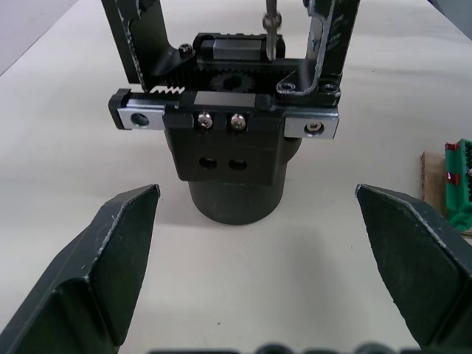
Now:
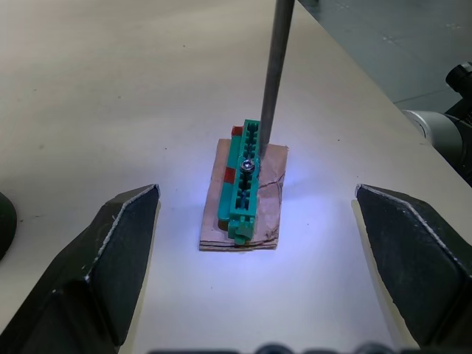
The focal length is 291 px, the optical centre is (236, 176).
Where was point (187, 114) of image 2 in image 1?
[402, 123]
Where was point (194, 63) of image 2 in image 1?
[396, 81]
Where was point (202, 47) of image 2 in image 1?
[400, 68]
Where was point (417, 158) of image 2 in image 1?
out of view
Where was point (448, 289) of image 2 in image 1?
on the gripper
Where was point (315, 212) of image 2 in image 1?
out of view
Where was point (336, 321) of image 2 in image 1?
out of view
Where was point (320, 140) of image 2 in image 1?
out of view
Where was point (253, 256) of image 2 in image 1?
out of view
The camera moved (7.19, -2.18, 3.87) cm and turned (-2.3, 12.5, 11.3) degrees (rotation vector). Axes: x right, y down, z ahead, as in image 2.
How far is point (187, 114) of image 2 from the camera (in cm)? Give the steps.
In image 1: (402, 123)
Lens distortion: small
Corrected for the turn = (402, 123) rotated by (2.3, -12.5, -11.3) degrees = (314, 93)
Parallax in x = 314 - 187 = 127 px
Pixels from centre = 314 - 236 = 78 px
Depth = (focal length × move right - pixels from centre × move ahead) / parallax = (291 × 7.19 - 78 × 3.87) / 127 = (2092.29 - 301.86) / 127 = 1790.43 / 127 = 14.1 cm
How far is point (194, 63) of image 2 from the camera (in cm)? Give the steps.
In image 1: (396, 81)
Lens distortion: small
Corrected for the turn = (396, 81) rotated by (2.3, -12.5, -11.3) degrees = (303, 55)
Parallax in x = 303 - 194 = 109 px
Pixels from centre = 303 - 236 = 67 px
Depth = (focal length × move right - pixels from centre × move ahead) / parallax = (291 × 7.19 - 67 × 3.87) / 109 = (2092.29 - 259.29) / 109 = 1833 / 109 = 16.8 cm
